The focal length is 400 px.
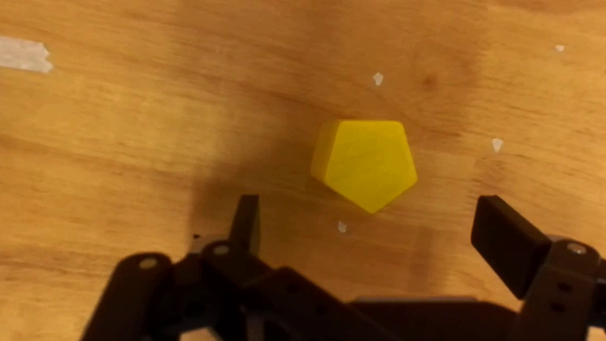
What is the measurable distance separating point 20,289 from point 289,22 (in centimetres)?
18.2

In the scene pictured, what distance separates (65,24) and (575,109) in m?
0.257

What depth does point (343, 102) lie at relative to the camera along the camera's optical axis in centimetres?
19.9

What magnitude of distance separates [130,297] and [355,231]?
0.441ft

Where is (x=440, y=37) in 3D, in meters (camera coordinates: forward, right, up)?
(0.202, 0.069, 0.067)

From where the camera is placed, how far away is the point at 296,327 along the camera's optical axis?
0.259ft

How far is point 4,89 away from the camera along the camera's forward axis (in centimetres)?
18.0

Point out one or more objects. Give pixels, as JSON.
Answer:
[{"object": "cube", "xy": [370, 161]}]

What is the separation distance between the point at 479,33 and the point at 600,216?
12.2cm

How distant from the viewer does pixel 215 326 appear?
113 millimetres

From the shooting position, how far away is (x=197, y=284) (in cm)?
10.9

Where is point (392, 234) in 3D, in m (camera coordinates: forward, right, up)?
(0.210, 0.047, -0.034)

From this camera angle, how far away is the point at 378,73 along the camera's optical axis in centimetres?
20.0

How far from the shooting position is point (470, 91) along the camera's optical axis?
0.676 feet

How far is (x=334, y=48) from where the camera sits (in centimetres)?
19.6
